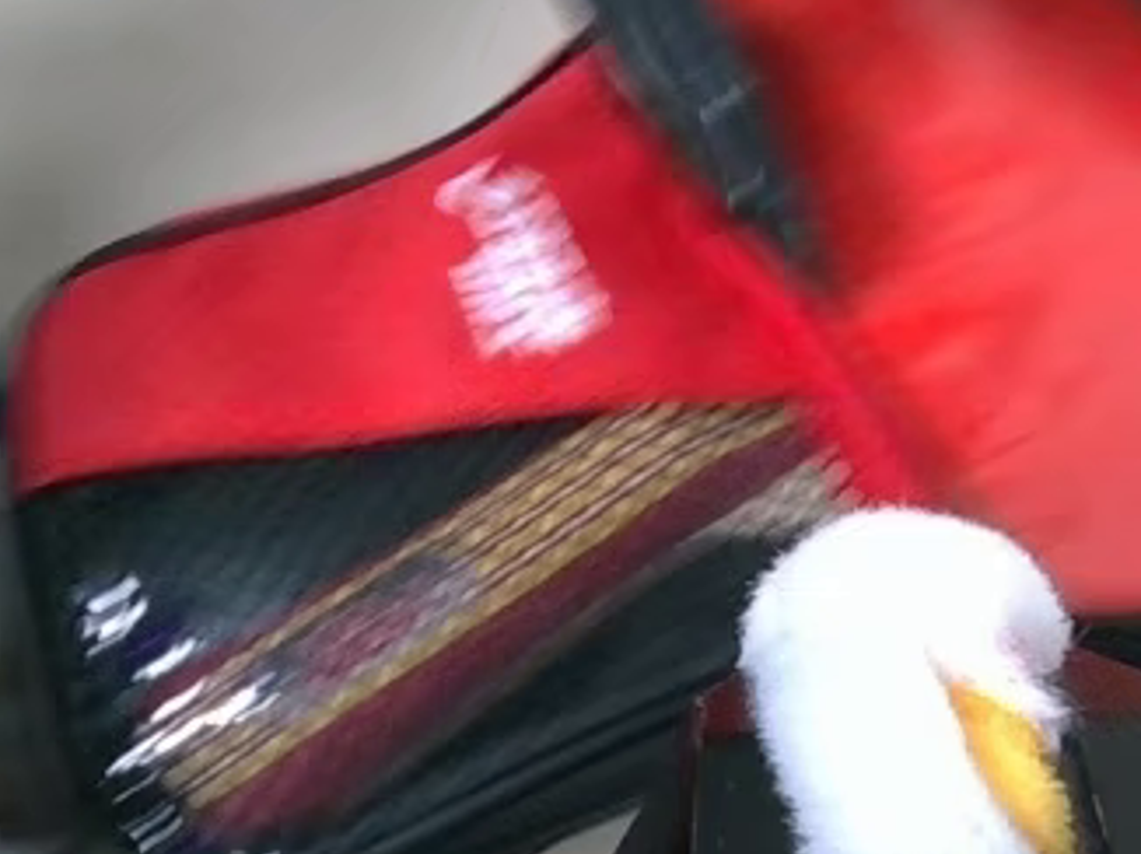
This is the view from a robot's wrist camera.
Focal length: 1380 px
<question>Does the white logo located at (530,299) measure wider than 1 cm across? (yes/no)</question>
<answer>yes</answer>
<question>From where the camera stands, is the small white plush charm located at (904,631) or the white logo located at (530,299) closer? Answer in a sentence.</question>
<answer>Of the small white plush charm located at (904,631) and the white logo located at (530,299), nearest the camera position is the small white plush charm.</answer>
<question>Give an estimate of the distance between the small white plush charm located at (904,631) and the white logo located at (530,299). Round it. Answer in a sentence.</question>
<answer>The real-world distance between the small white plush charm located at (904,631) and the white logo located at (530,299) is approximately 16 cm.</answer>
